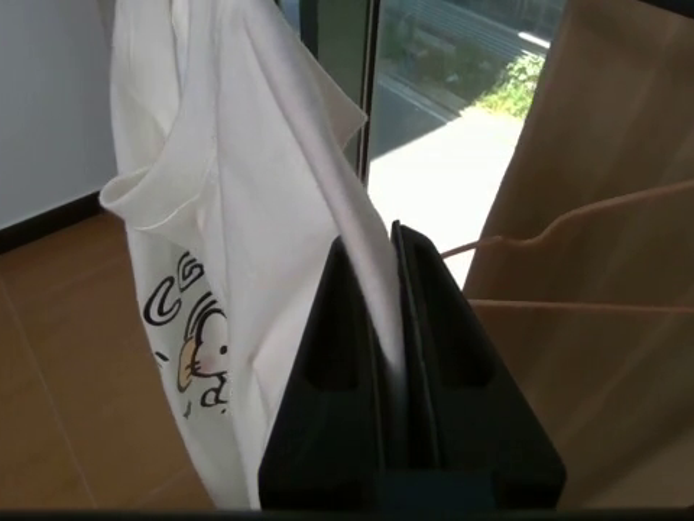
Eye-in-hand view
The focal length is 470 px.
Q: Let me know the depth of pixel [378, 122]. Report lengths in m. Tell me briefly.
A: The range from the camera to pixel [378, 122] is 1.300 m.
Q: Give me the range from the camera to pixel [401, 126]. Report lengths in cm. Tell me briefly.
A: The camera sees pixel [401, 126] at a depth of 123.2 cm.
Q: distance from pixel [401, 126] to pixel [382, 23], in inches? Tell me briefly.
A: The distance from pixel [401, 126] to pixel [382, 23] is 9.9 in.
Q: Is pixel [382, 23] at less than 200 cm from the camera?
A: yep
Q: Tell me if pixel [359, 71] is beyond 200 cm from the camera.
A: nope
